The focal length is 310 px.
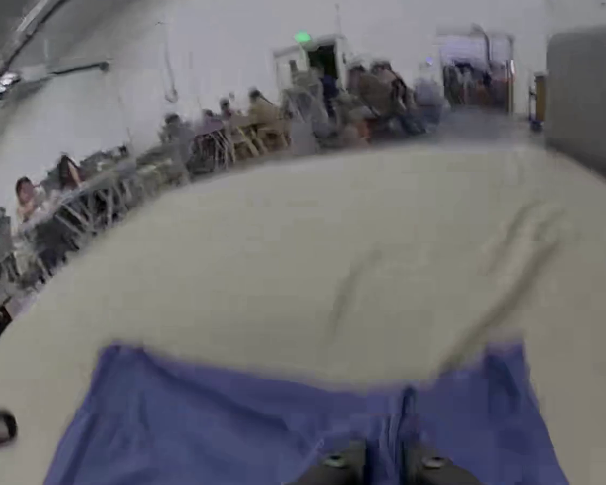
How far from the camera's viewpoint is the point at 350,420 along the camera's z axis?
216 millimetres

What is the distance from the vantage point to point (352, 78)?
12.670 feet

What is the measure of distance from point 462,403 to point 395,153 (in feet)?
3.358

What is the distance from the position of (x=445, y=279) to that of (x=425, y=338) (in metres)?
0.110

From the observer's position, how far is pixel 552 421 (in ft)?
0.494

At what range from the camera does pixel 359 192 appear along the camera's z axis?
0.731 meters

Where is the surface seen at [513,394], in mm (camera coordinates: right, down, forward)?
(170, 121, 185)

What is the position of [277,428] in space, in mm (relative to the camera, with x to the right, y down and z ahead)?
(-29, 154, 228)

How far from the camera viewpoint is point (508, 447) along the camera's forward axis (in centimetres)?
14.9

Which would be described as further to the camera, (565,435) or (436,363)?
(436,363)

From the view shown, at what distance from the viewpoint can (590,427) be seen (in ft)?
0.423

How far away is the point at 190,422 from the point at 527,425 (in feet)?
1.002

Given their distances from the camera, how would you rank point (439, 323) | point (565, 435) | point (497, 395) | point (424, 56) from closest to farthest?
point (565, 435) < point (497, 395) < point (439, 323) < point (424, 56)

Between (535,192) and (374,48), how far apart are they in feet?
22.030

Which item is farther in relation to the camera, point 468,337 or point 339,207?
point 339,207

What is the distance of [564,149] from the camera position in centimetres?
75.1

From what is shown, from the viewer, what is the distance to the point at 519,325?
0.250 meters

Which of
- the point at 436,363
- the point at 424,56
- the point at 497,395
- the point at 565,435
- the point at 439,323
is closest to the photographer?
the point at 565,435

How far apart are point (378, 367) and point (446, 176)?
64.4 centimetres

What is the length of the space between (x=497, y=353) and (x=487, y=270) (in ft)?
0.493

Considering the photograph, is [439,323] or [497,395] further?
[439,323]

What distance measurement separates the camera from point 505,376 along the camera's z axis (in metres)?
0.203

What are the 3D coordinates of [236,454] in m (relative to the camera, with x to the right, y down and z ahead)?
(-0.067, 0.171, 0.214)
